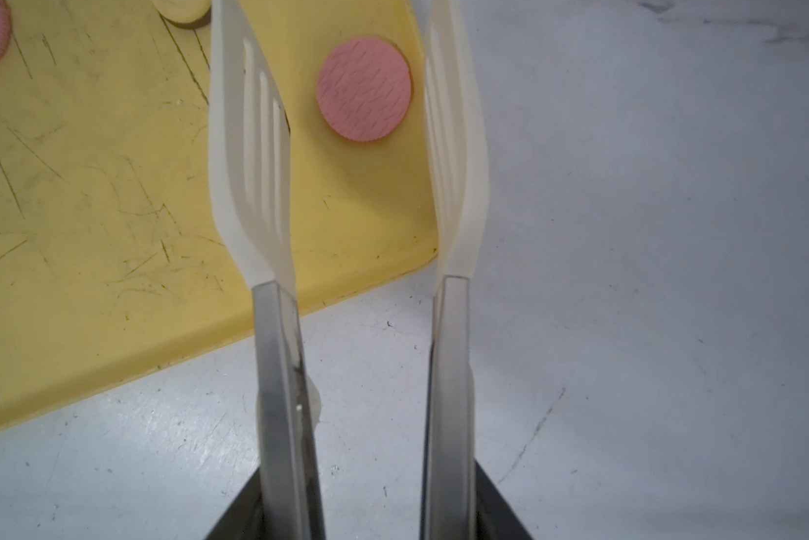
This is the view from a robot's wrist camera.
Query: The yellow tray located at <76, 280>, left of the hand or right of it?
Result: Left, I think.
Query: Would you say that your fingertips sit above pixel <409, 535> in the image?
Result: Yes.
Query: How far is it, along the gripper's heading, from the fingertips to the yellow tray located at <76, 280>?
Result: Around 7.8cm to go.
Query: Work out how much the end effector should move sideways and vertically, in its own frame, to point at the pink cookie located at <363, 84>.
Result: Move 0.4cm to the left and 9.5cm up.
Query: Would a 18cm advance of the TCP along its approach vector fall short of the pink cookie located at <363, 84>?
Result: no
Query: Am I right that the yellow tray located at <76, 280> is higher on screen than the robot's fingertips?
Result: Yes.
